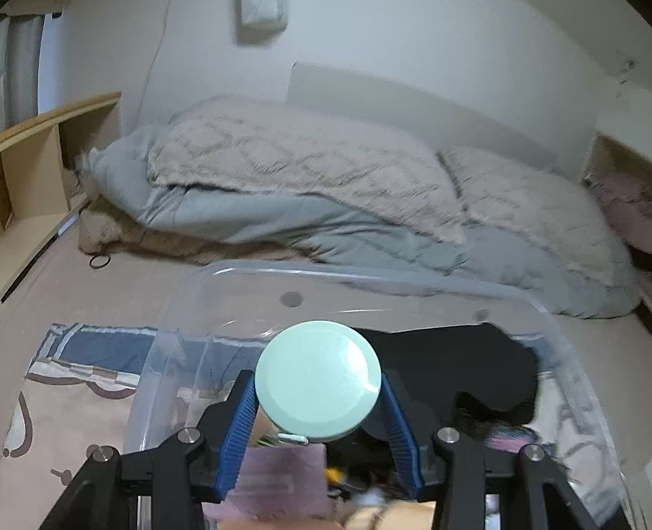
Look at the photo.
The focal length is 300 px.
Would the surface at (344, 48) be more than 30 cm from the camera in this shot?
yes

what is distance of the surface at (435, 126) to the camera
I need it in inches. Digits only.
36.0

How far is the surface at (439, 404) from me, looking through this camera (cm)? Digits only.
20.5

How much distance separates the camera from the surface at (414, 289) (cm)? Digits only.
27.2

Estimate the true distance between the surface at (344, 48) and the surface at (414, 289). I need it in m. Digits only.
0.845

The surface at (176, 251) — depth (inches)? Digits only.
21.7

